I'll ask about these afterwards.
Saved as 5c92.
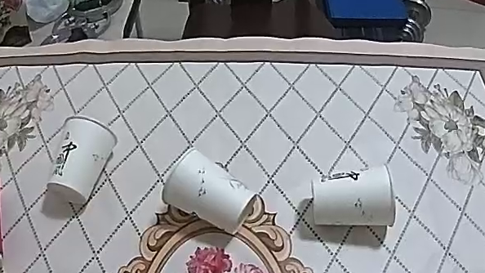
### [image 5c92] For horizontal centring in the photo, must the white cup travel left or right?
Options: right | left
left

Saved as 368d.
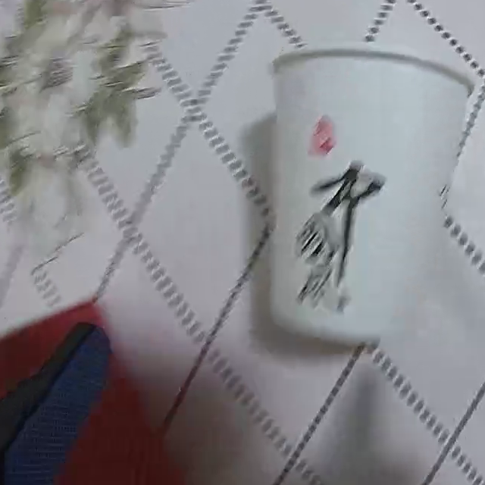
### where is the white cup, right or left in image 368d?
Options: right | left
right

